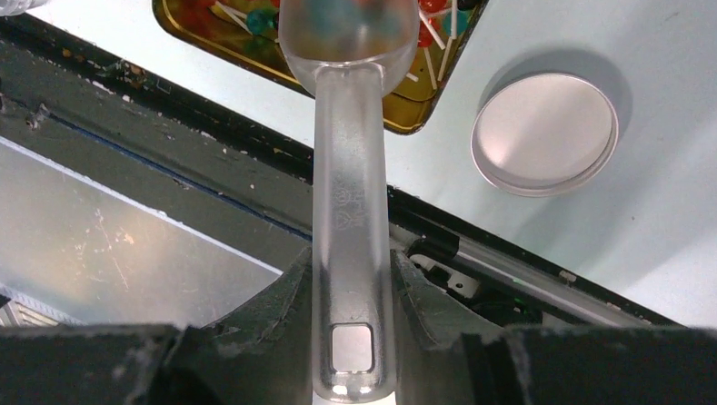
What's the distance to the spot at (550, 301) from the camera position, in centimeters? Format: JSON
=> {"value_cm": 33.2}
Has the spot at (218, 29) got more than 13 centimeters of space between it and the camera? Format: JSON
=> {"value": true}
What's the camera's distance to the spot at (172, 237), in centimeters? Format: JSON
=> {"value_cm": 42.1}
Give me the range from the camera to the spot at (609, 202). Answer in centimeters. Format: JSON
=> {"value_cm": 27.0}
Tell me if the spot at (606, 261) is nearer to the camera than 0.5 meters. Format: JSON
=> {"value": true}
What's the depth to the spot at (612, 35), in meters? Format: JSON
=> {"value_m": 0.215}
